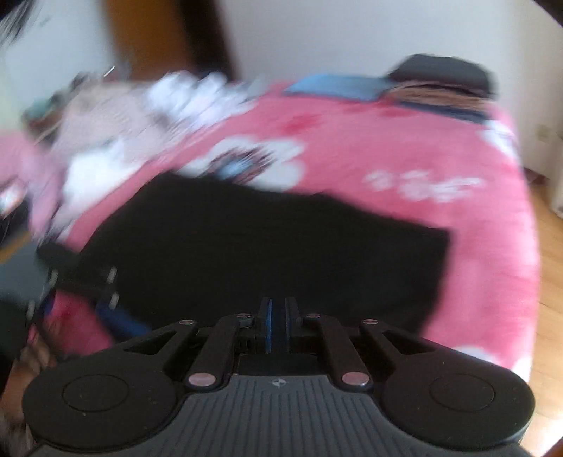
Compute the depth of the surface at (x=453, y=77) in camera coordinates.
=> About 0.405 meters.
the surface at (x=231, y=43) further from lens than the surface at (x=236, y=146)
Return a boolean.
=> True
How far is the surface at (x=96, y=291) to the surface at (x=470, y=83)?
=> About 0.737 meters.
How far would I have to move to get from the surface at (x=236, y=146) to the surface at (x=453, y=77) in a straight line?
=> About 0.516 meters.
For this image, determine the depth of the surface at (x=470, y=83).
=> About 0.382 meters.
